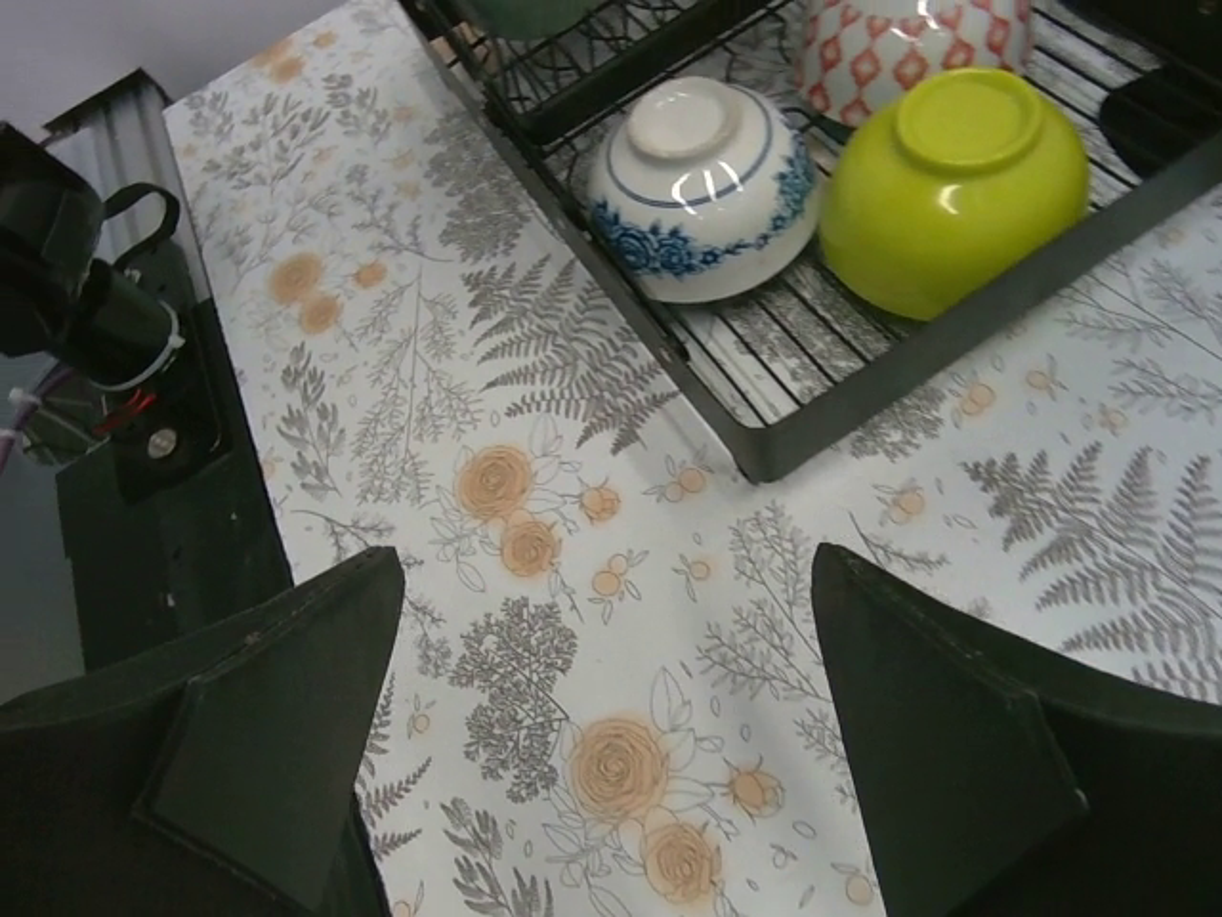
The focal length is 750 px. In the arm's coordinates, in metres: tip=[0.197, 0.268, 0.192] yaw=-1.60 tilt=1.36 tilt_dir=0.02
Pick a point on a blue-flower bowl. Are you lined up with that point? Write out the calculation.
Blue-flower bowl: at (695, 182)
Where the gripper would land, going straight down: (716, 712)
Error right in the image ≈ 0.014 m, ignoring height (the point only appears left of the landing spot because of the viewpoint)
Error up in the image ≈ 0.205 m
Image right, in the arm's axes = (cos(yaw), sin(yaw)) = (cos(-1.60), sin(-1.60)) = (-0.029, -1.000)
Image up, in the arm's axes = (-sin(yaw), cos(yaw)) = (1.000, -0.029)
Move = error right × image right + error up × image up = 0.014 × (-0.029, -1.000) + 0.205 × (1.000, -0.029) = (0.205, -0.020) m
Target = tip + move = (0.197, 0.268) + (0.205, -0.020) = (0.402, 0.248) m
Distance to move = √(0.205² + (-0.020)²) = 0.206 m
Lined up (within 0.02 m)? 0.206 ≥ 0.02, so no
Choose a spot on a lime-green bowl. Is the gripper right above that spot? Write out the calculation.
Lime-green bowl: at (955, 182)
Where the gripper would land, going straight down: (716, 712)
Error right in the image ≈ 0.113 m
Error up in the image ≈ 0.176 m
Image right, in the arm's axes = (cos(yaw), sin(yaw)) = (cos(-1.60), sin(-1.60)) = (-0.029, -1.000)
Image up, in the arm's axes = (-sin(yaw), cos(yaw)) = (1.000, -0.029)
Move = error right × image right + error up × image up = 0.113 × (-0.029, -1.000) + 0.176 × (1.000, -0.029) = (0.173, -0.118) m
Target = tip + move = (0.197, 0.268) + (0.173, -0.118) = (0.370, 0.150) m
Distance to move = √(0.173² + (-0.118)²) = 0.209 m
Lined up (within 0.02 m)? 0.209 ≥ 0.02, so no
